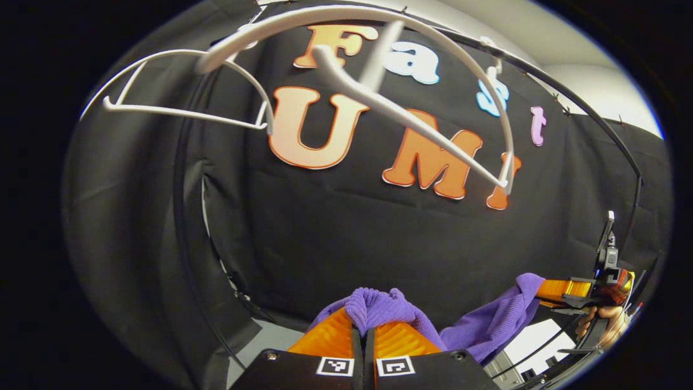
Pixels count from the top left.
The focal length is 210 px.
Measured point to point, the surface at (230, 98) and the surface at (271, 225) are 57.3 cm apart.
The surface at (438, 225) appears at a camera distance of 73.7 cm.
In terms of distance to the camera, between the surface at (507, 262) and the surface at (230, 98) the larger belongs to the surface at (507, 262).
